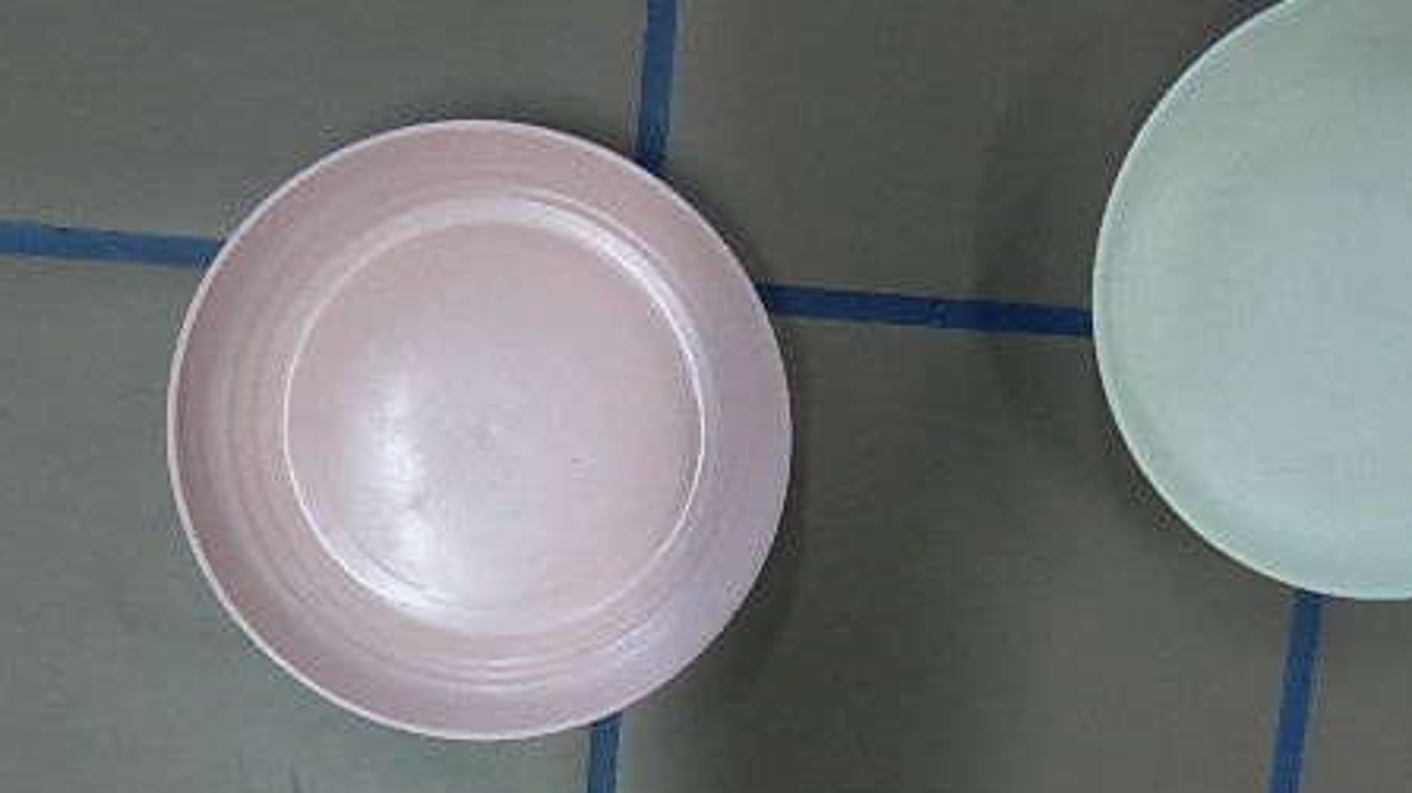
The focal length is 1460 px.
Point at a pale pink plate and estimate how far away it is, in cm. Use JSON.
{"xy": [481, 424], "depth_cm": 49.6}
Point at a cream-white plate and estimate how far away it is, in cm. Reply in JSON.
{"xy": [1394, 285], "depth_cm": 49.5}
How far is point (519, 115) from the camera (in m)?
0.487
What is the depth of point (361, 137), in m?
0.486
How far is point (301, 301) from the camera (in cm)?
48.5
